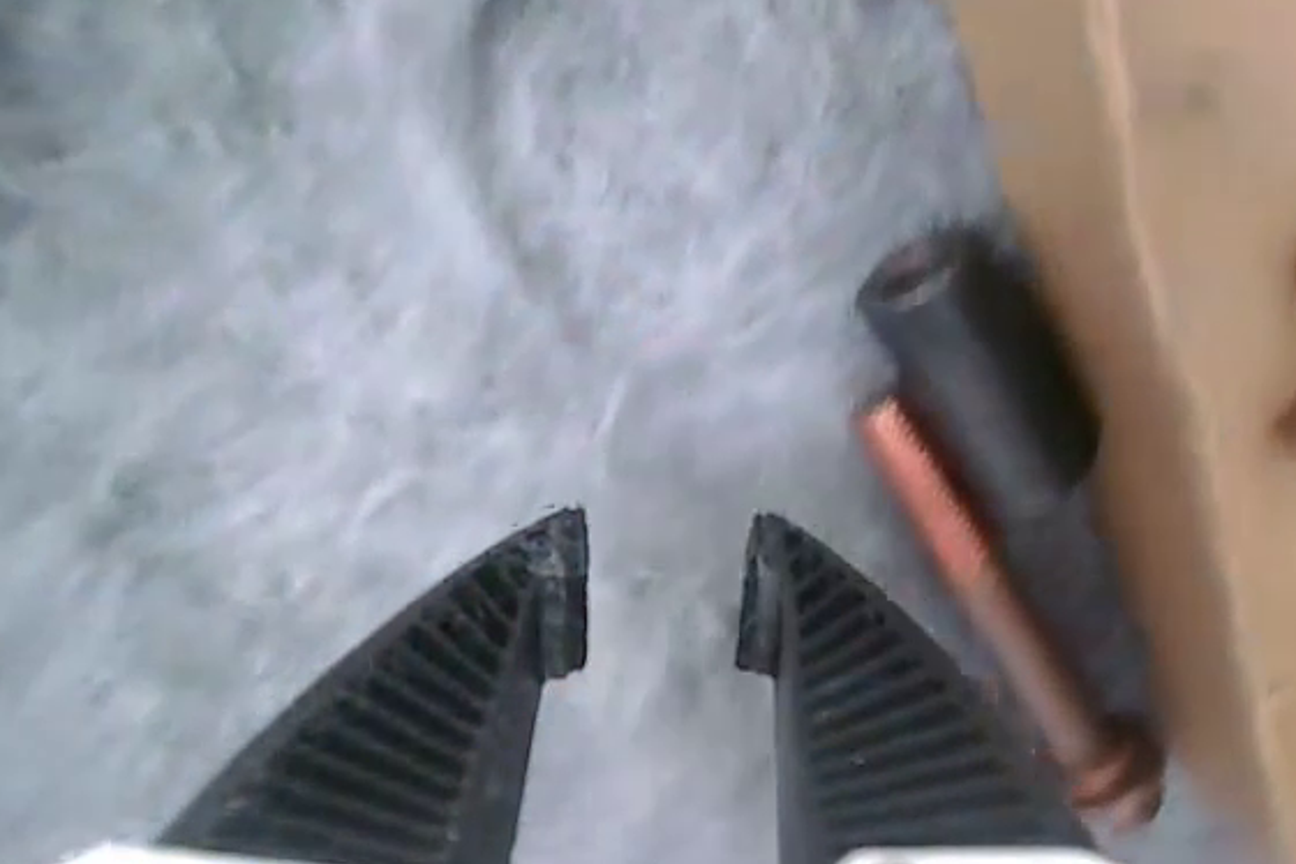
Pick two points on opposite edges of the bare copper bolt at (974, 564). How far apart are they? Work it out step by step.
Real size ≈ 7.4 cm
Edge pixels: (871, 410), (1145, 822)
Size in pixels = √((1145 − 871)² + (822 − 410)²) = 495 px
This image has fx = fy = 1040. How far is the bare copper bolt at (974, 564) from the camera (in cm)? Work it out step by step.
Distance = focal length × real size / size in pixels = 1040 × 7.4 / 495 = 15.5 cm
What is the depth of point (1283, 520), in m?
0.16
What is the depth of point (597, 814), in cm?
15.7
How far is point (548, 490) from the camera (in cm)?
14.4
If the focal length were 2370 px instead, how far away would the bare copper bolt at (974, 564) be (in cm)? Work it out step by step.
Distance = focal length × real size / size in pixels = 2370 × 7.4 / 495 = 35.4 cm
